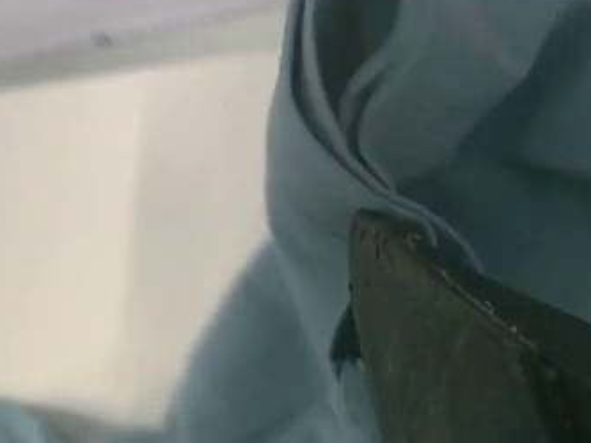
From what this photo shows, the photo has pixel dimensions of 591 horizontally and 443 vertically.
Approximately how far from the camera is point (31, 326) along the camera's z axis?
0.834ft

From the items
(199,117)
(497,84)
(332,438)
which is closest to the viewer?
(497,84)

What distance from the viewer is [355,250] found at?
145mm

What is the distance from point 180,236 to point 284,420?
62 mm

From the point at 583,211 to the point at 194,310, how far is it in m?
0.103

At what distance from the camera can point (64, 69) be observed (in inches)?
10.57

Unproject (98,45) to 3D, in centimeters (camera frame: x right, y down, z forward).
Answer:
(-7.0, -6.3, 26.1)

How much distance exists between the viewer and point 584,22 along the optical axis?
0.177 meters

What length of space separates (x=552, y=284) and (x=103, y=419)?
134 millimetres

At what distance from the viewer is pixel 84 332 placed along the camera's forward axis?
24.2 cm

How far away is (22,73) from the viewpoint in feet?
0.922

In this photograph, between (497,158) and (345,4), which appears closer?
(345,4)

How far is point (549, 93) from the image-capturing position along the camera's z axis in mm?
178

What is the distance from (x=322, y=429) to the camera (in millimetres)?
192

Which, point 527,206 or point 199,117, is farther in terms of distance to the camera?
point 199,117

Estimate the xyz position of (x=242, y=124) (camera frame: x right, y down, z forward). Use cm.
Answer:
(-1.6, -2.8, 22.3)

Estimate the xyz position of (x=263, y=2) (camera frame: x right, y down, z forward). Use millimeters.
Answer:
(-9, -65, 224)

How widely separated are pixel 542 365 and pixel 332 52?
8.1cm

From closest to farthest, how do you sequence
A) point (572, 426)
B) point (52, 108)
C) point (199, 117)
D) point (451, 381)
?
point (572, 426) < point (451, 381) < point (199, 117) < point (52, 108)

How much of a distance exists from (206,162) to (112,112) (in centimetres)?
4.7

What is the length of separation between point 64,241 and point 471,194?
13.8 centimetres

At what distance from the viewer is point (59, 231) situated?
255 millimetres

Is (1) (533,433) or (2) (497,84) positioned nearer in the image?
(1) (533,433)
